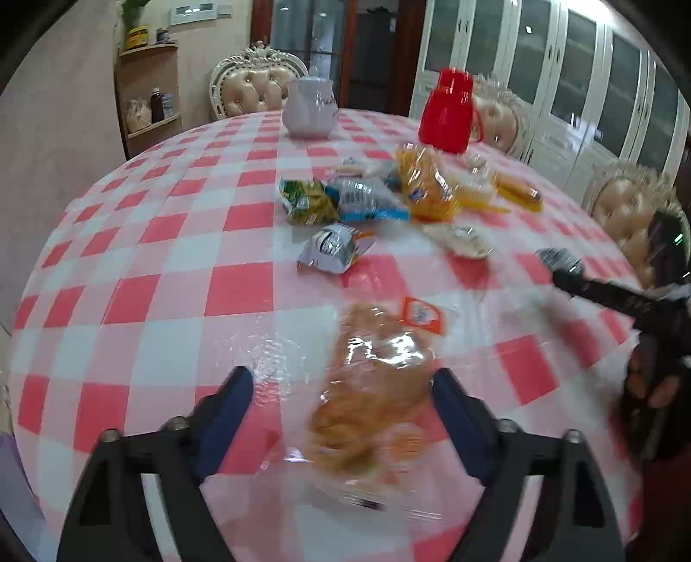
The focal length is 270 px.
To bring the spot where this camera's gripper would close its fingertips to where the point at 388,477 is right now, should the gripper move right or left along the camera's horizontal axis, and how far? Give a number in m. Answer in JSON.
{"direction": "right", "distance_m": 0.026}

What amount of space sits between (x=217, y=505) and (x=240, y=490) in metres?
0.017

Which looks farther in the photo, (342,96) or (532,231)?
(342,96)

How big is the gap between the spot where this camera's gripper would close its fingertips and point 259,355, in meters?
0.062

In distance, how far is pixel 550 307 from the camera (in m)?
0.216

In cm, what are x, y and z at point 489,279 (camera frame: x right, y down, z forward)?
(14.8, -2.0, 23.4)

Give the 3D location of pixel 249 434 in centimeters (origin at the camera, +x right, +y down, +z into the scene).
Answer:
(-5.1, 7.5, 12.9)

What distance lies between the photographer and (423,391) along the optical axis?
12.2 centimetres

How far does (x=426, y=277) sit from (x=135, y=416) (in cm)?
25.0

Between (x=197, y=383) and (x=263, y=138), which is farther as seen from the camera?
(x=263, y=138)

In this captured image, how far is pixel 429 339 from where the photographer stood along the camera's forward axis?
0.600 feet

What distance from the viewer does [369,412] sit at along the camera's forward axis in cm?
11.6

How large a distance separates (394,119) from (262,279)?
863 millimetres

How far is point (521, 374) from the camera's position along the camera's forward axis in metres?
0.164

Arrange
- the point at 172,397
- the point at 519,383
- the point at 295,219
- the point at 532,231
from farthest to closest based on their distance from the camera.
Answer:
the point at 532,231
the point at 295,219
the point at 519,383
the point at 172,397

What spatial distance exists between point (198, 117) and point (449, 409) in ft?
4.802

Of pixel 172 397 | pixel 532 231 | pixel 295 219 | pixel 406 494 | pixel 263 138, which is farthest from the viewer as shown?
pixel 263 138

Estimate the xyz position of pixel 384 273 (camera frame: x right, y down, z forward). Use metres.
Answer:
(0.038, -0.022, 0.226)

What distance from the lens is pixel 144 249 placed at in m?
0.226

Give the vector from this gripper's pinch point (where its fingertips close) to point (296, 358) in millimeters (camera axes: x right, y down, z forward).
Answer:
(-27, 3, 35)

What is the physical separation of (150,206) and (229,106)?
41.88 inches

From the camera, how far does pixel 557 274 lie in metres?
0.173

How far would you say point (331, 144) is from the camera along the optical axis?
0.471 m

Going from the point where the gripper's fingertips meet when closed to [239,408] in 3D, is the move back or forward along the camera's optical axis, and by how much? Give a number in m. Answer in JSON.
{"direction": "back", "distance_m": 0.036}

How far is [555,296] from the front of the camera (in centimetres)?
22.8

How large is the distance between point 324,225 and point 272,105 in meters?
1.212

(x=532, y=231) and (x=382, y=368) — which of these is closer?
(x=382, y=368)
